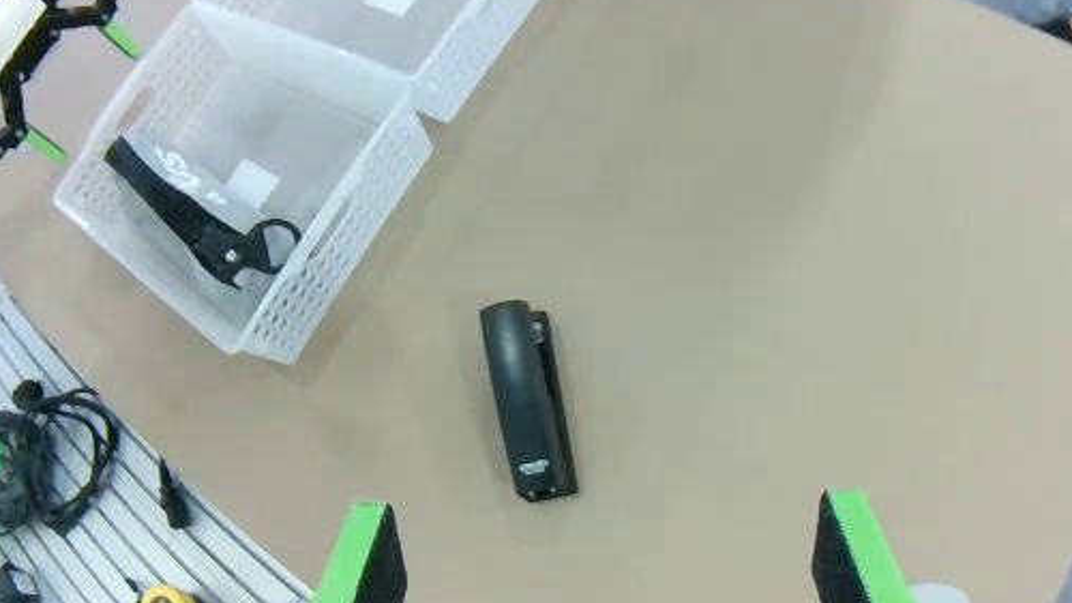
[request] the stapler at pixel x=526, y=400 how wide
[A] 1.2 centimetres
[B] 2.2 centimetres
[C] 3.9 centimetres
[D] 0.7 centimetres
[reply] C
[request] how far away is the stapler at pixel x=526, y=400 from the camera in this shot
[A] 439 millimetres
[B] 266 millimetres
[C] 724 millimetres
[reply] A
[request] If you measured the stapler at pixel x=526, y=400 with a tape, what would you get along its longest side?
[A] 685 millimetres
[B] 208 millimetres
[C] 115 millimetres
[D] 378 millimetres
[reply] C
